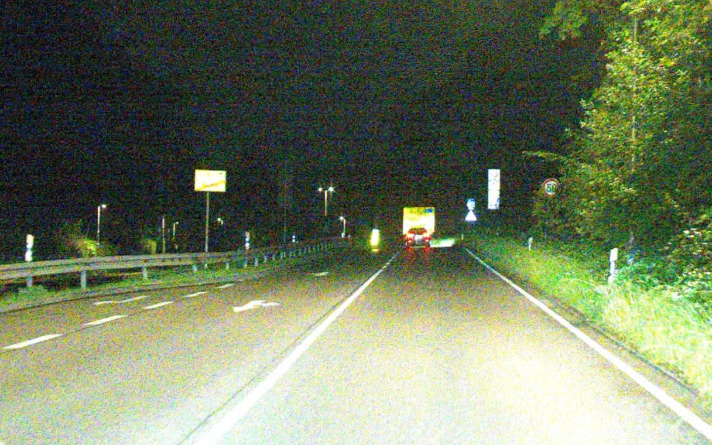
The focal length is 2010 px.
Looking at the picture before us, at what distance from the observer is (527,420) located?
15.3m

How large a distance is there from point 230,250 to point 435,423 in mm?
42339

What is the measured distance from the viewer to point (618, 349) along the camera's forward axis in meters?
23.1

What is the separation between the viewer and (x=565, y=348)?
76.2 feet

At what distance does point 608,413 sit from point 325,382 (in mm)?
3852

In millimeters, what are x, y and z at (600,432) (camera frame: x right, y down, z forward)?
(1756, 1504, 14359)

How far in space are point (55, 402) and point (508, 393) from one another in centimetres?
392

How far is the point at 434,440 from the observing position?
1393cm

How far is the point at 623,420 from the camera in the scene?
1530 cm

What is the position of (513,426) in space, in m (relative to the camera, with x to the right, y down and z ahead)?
(1.17, 1.51, 14.87)

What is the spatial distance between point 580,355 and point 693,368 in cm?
267

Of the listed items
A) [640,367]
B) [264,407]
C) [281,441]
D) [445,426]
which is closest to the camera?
[281,441]

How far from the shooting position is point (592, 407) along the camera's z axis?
53.8ft

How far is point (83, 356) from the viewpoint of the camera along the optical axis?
2308 centimetres

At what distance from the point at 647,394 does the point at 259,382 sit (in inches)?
151

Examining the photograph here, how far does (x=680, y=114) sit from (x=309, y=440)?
17554 mm

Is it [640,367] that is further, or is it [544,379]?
[640,367]

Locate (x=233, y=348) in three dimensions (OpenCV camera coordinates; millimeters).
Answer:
(-1446, 1486, 23774)

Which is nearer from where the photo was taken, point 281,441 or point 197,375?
point 281,441

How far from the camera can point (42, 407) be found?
1662 centimetres

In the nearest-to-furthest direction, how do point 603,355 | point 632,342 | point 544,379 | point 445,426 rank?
point 445,426 → point 544,379 → point 603,355 → point 632,342

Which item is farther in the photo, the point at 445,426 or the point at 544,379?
the point at 544,379

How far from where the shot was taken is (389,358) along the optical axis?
72.8 ft
